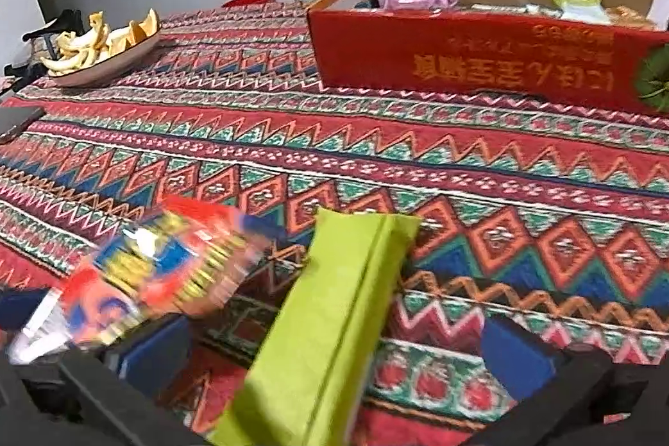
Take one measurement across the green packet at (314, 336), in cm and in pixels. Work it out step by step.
Physical size ≈ 4.2 cm
Edges: (276, 317), (371, 364)
Apparent size = sqrt((371 - 276)^2 + (364 - 317)^2) = 106 px
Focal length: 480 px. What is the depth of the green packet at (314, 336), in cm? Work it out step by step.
Distance = focal length * physical size / apparent size = 480 * 4.2 / 106 = 19.0 cm
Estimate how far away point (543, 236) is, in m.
0.227
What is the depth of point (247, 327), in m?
0.213
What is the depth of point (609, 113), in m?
0.308
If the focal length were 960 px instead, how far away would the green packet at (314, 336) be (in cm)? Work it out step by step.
Distance = focal length * physical size / apparent size = 960 * 4.2 / 106 = 38.0 cm
